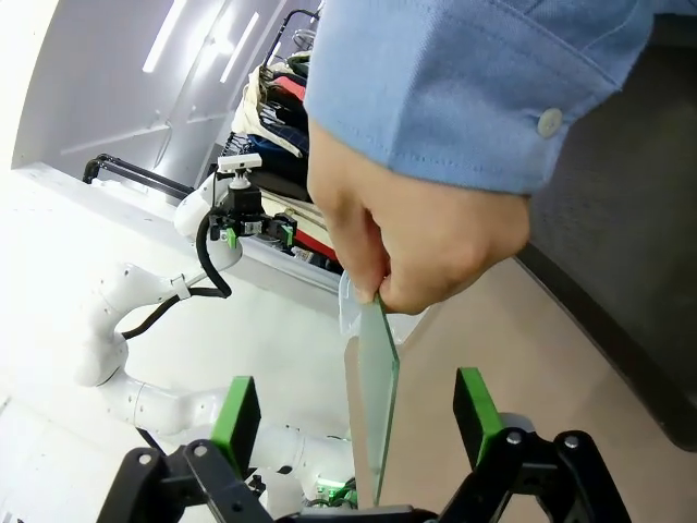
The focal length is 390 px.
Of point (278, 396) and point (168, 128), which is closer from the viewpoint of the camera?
point (278, 396)

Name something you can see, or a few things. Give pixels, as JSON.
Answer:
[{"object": "PCB", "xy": [378, 398]}]

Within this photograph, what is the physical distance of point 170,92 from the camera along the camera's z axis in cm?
330.1

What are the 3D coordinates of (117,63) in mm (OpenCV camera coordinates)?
(-1585, -1408, 2086)

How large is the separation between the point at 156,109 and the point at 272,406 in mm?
2899

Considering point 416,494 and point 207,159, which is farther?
point 207,159

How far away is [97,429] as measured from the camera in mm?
2252

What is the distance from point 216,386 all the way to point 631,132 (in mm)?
2128

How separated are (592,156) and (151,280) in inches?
32.94

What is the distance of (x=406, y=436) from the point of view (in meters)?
0.508

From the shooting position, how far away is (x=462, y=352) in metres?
0.480

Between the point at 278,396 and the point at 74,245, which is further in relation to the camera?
the point at 278,396

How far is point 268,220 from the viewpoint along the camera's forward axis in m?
0.668

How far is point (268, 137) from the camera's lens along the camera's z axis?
1.664 metres

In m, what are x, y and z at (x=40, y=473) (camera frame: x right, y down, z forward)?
(-2.241, 1.479, 1.917)

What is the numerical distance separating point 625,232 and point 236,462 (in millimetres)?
357

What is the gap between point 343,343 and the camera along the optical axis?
77.53 inches

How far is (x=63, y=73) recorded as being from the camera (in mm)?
1555
